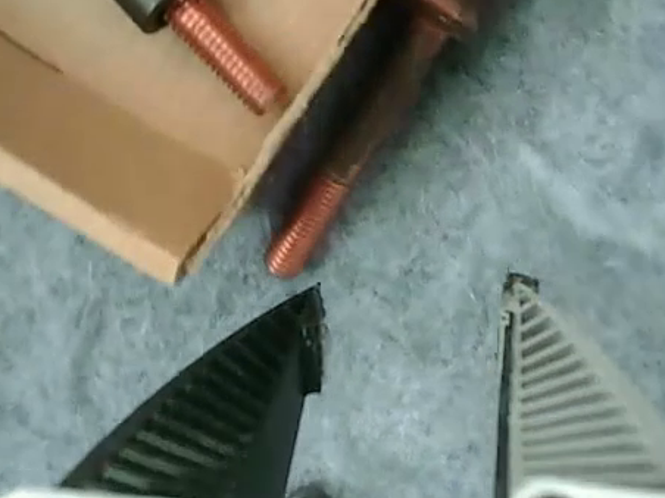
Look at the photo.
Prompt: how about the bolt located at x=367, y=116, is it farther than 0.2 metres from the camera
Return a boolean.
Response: false

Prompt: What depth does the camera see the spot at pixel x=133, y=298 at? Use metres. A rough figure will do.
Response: Maybe 0.17 metres.

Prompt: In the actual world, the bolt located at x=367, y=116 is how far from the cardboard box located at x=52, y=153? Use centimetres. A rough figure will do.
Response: Around 6 centimetres, point to point.

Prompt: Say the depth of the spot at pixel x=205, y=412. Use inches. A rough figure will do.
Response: The camera is 4 inches from the spot at pixel x=205, y=412.

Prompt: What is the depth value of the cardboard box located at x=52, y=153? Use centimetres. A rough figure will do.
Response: I'd say 13 centimetres.

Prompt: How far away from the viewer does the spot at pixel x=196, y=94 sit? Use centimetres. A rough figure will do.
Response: About 15 centimetres.

